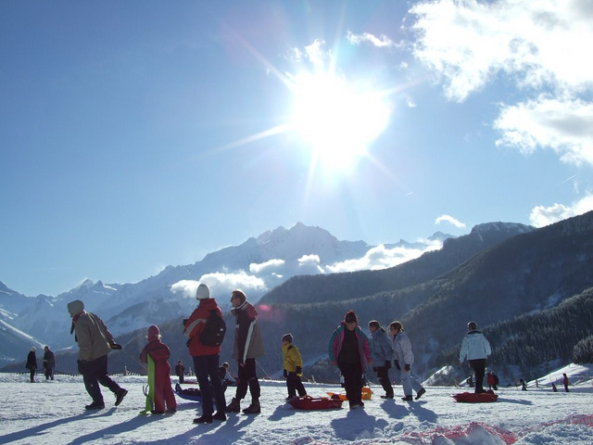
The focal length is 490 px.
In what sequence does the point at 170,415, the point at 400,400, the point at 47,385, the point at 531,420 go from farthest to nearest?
1. the point at 47,385
2. the point at 400,400
3. the point at 170,415
4. the point at 531,420

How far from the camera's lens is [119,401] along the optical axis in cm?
1044

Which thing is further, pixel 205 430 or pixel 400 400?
pixel 400 400

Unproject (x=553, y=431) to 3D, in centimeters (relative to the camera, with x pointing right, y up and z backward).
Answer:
(324, -263, -618)

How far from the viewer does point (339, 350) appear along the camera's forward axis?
33.0 ft

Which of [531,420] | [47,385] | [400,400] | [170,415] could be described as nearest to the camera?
[531,420]

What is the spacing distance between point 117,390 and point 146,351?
1.52 metres

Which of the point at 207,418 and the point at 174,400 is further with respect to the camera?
the point at 174,400

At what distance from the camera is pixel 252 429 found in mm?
7242

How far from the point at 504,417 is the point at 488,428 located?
131 centimetres

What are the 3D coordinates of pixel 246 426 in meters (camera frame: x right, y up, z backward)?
(-0.76, -3.14, -7.54)

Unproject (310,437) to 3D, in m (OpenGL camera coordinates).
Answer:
(0.19, -2.86, -6.54)

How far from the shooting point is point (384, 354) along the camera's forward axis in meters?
12.6

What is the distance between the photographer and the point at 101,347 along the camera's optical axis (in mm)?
10039

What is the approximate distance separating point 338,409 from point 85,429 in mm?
4817

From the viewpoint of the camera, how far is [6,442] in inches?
265

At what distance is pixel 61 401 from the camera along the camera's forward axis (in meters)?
11.8

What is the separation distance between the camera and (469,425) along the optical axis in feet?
21.1

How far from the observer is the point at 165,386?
31.8 feet

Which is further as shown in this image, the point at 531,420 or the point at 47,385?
the point at 47,385

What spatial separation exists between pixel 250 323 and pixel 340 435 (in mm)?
2965

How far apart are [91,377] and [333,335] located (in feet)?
16.3

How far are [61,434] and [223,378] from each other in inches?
255
